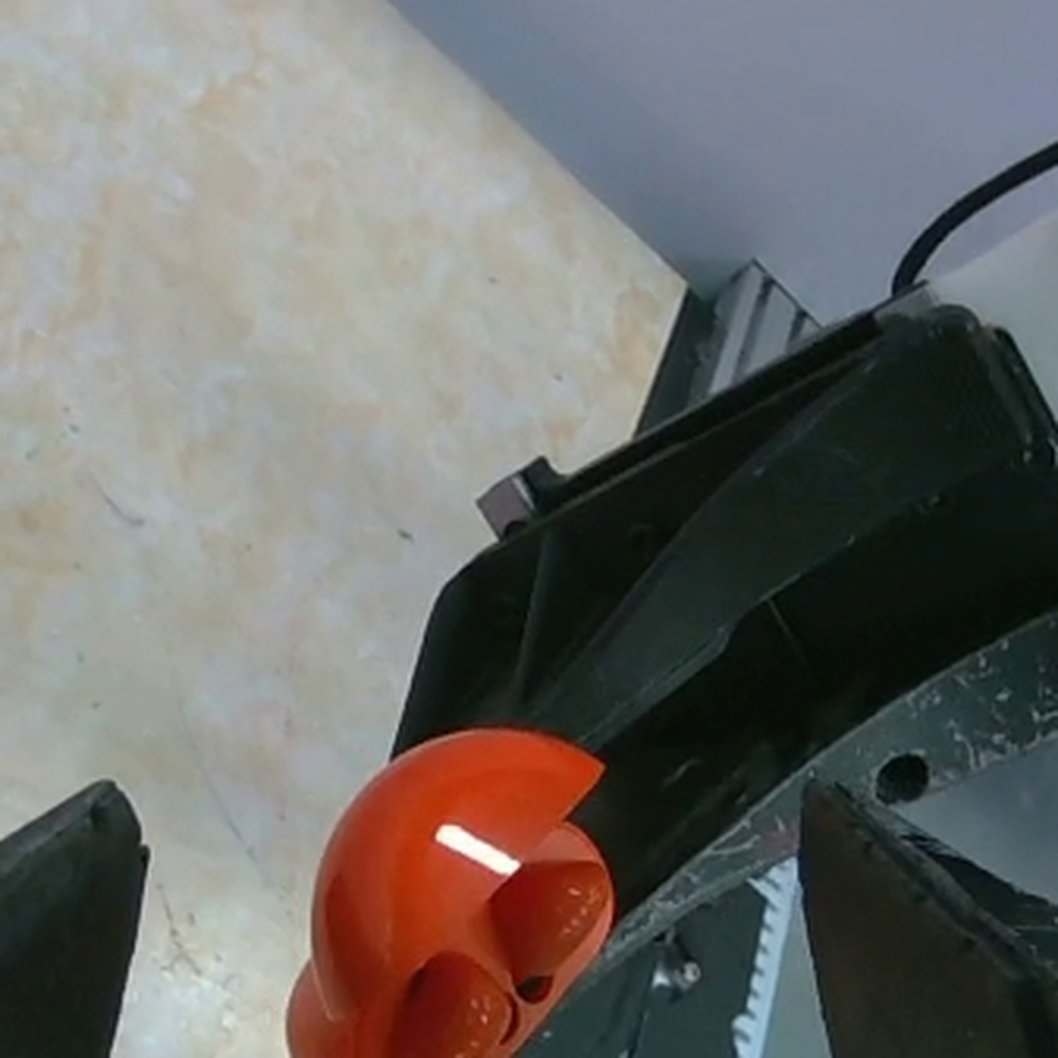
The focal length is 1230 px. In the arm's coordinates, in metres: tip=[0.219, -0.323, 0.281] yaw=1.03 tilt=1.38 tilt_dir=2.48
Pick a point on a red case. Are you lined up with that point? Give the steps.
Red case: at (434, 955)
Spot straight below the gripper: (472, 815)
Error right in the image ≈ -0.003 m
Error up in the image ≈ -0.017 m
Image right, in the arm's axes = (cos(yaw), sin(yaw)) = (cos(1.03), sin(1.03)) = (0.515, 0.857)
Image up, in the arm's axes = (-sin(yaw), cos(yaw)) = (-0.857, 0.515)
Move = error right × image right + error up × image up = -0.003 × (0.515, 0.857) + (-0.017) × (-0.857, 0.515) = (0.013, -0.011) m
Target = tip + move = (0.219, -0.323) + (0.013, -0.011) = (0.232, -0.334) m
Length of the move = √(0.013² + (-0.011)²) = 0.017 m
Lined up (within 0.02 m)? 0.017 < 0.02, so yes
